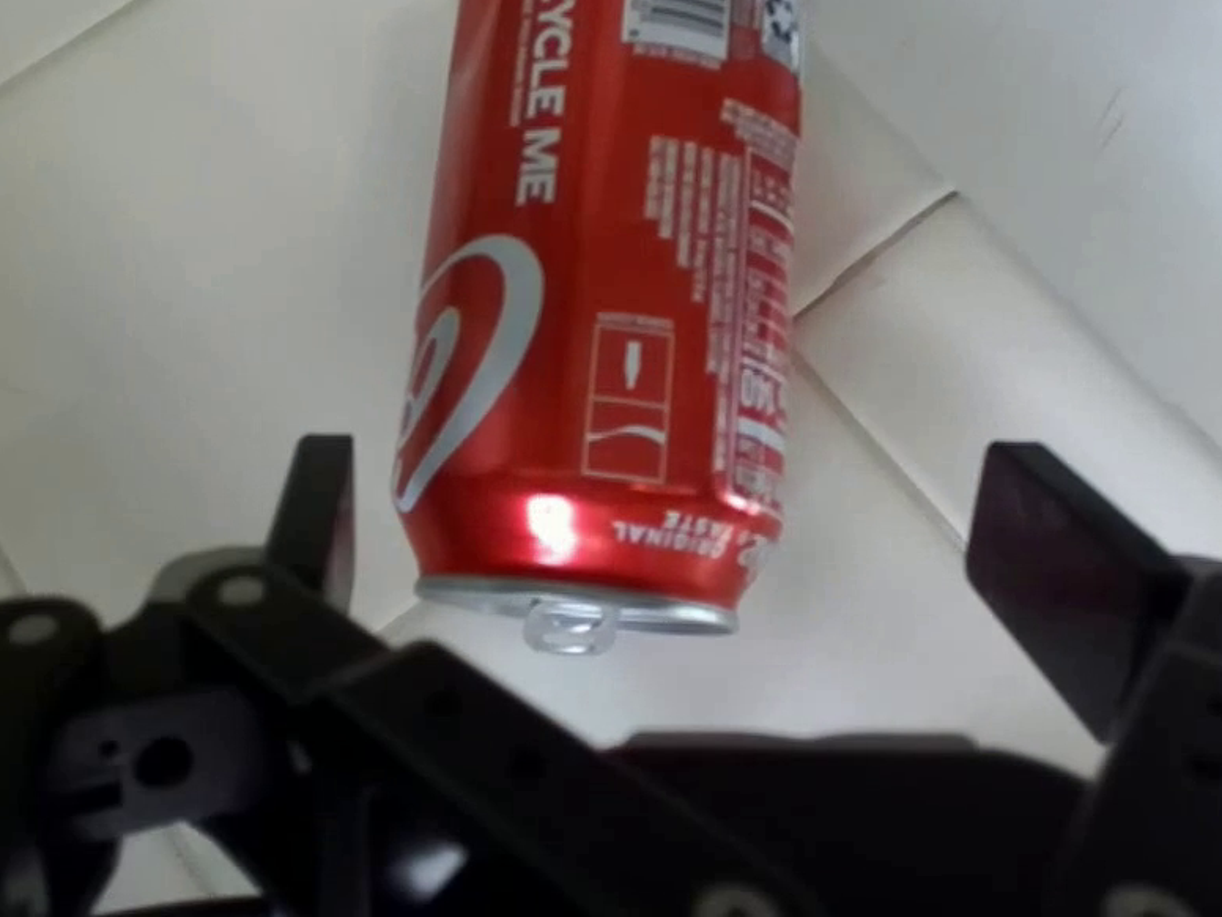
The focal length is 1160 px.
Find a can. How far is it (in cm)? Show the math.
Location: (602, 254)
Opposite edges: (422, 263), (788, 290)
Size in pixels = sqrt((788 - 422)^2 + (290 - 263)^2) = 367 px
Physical size: about 6.2 cm
Distance from the camera = focal length * physical size / size in pixels = 1160 * 6.2 / 367 = 19.6 cm
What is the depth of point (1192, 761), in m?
0.09
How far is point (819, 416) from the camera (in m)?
0.23
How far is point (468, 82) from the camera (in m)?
0.21
